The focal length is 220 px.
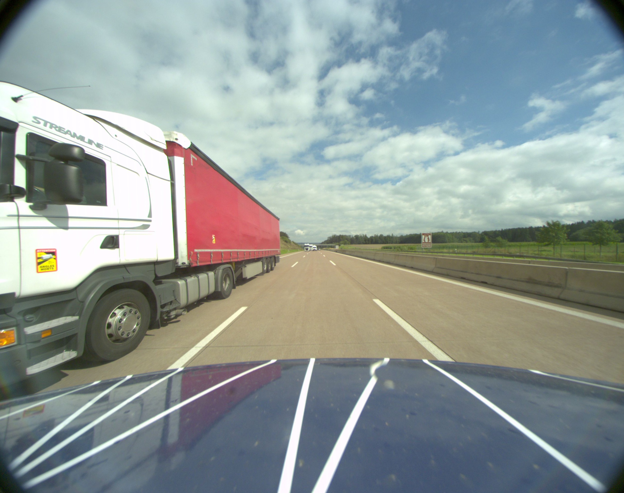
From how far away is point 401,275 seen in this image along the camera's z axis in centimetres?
1151

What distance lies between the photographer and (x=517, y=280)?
6.91 m

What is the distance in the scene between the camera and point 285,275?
13012 millimetres

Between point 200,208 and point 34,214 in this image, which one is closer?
point 34,214

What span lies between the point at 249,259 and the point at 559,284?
9907mm

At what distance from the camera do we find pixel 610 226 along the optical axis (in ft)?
142

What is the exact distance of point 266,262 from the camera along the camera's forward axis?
12961mm

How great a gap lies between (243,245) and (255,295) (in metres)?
2.08

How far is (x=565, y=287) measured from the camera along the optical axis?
5582mm

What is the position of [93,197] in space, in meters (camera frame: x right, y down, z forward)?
(-2.64, -0.61, 2.63)

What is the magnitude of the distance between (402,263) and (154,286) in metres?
15.3

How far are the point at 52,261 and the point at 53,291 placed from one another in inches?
13.2

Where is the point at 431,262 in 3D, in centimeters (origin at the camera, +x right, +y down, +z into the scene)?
(652, 75, 1207)

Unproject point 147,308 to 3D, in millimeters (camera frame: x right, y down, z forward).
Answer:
(-2848, 1017, 3769)

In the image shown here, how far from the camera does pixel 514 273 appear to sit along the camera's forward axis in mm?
7074

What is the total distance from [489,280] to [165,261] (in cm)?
1007

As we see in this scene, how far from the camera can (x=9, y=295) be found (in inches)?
85.2

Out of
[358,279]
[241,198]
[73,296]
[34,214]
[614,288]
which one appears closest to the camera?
[34,214]

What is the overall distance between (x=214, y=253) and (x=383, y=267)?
42.1ft

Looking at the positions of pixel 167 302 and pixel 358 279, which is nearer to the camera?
pixel 167 302

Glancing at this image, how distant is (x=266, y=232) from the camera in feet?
42.5

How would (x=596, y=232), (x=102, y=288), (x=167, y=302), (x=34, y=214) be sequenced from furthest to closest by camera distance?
1. (x=596, y=232)
2. (x=167, y=302)
3. (x=102, y=288)
4. (x=34, y=214)

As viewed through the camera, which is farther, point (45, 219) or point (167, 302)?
point (167, 302)
